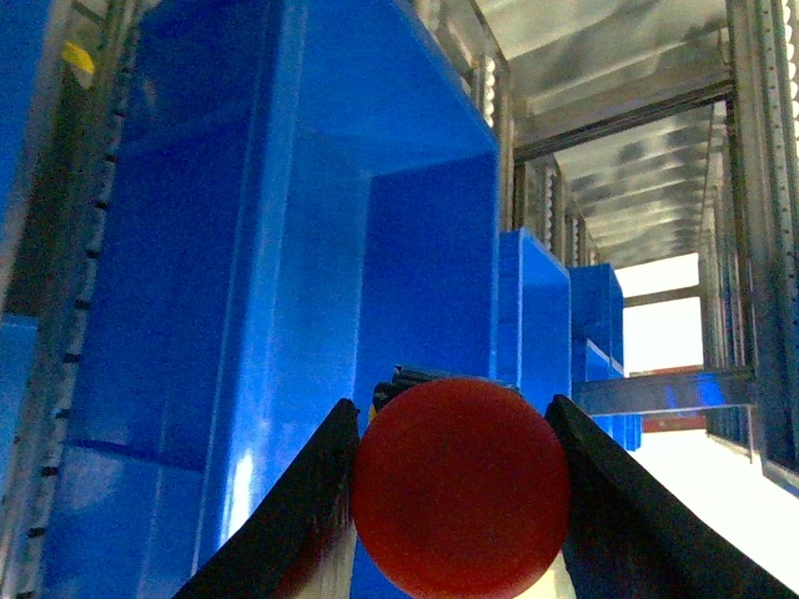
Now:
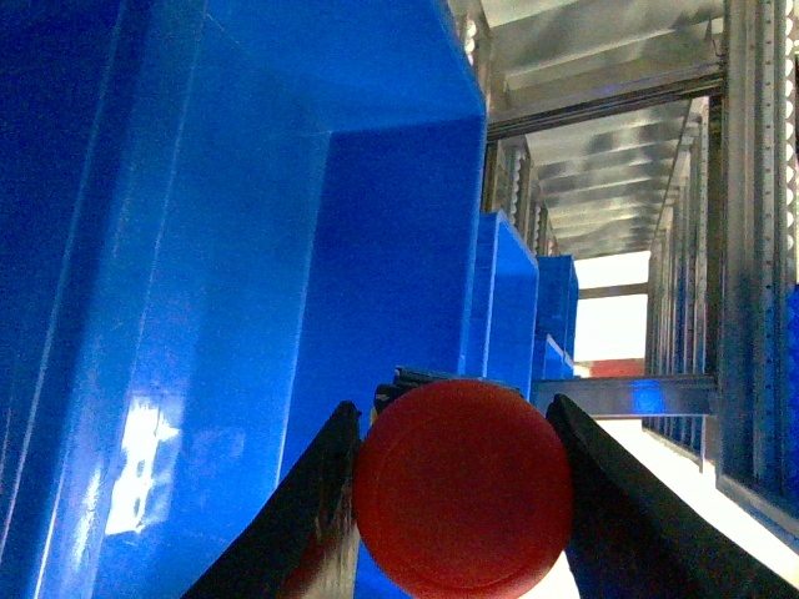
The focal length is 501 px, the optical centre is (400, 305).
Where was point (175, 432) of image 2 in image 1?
[266, 422]
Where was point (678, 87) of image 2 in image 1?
[691, 97]
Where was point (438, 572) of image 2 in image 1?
moved
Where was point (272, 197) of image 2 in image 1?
[327, 234]
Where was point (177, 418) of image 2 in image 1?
[268, 410]
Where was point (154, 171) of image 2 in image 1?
[272, 226]
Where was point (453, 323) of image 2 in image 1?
[484, 326]
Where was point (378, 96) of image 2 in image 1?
[407, 145]
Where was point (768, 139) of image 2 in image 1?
[778, 138]
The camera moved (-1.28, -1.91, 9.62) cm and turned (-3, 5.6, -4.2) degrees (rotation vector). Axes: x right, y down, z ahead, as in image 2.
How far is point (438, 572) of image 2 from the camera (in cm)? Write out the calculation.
Same point in image 1: it moved, so can't triangulate
Depth by eye ~ 7.9 cm
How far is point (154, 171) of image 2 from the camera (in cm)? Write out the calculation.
Same point in image 1: (272, 226)
Lens distortion: small
Corrected for the turn = (272, 226) rotated by (3, -5.6, 4.2) degrees = (224, 185)
Shift in x = 224 - 154 = 70 px
Pixels from centre = 224 - 400 = -176 px
Depth = (focal length * move right - pixels from centre * move ahead) / shift = (501 * (-1.28) - (-176) * 9.62) / 70 = (-641.28 - (-1693.12)) / 70 = 1051.84 / 70 = 15.0 cm
